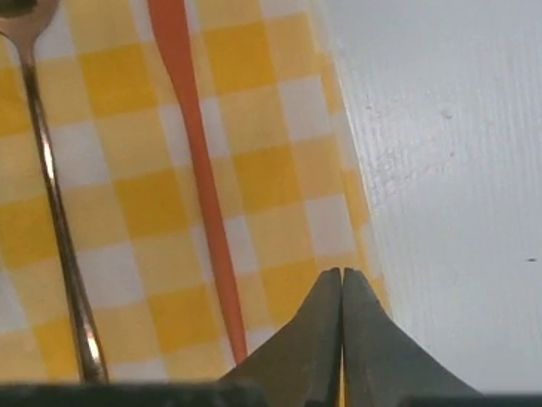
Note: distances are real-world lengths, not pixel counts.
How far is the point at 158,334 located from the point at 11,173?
3.47 inches

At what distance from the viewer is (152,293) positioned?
0.833 feet

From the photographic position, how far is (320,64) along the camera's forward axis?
245 millimetres

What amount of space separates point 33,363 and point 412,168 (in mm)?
182

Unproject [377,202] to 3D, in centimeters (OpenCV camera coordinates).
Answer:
(4.8, 0.0, 25.8)

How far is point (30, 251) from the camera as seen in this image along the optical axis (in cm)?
24.8

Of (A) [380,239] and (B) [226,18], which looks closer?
(B) [226,18]

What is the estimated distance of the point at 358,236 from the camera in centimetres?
25.8

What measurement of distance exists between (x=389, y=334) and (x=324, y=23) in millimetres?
176

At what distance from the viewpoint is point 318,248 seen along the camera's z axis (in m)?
0.256

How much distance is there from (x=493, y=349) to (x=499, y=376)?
15 millimetres

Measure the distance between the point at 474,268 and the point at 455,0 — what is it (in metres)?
0.122

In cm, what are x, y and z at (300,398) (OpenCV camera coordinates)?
(0.4, 2.4, 7.0)

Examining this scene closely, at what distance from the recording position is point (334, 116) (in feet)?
0.818

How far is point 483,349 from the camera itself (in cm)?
27.2

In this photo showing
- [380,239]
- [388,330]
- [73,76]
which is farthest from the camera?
[380,239]

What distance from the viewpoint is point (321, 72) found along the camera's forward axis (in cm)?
24.6

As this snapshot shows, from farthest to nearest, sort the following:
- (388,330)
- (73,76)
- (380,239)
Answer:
(380,239), (73,76), (388,330)

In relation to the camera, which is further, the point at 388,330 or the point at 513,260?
the point at 513,260

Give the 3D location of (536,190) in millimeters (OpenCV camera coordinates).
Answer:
(126, -6, 262)

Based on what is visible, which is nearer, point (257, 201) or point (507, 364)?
point (257, 201)

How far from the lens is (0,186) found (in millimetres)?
243

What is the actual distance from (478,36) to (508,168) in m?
0.062
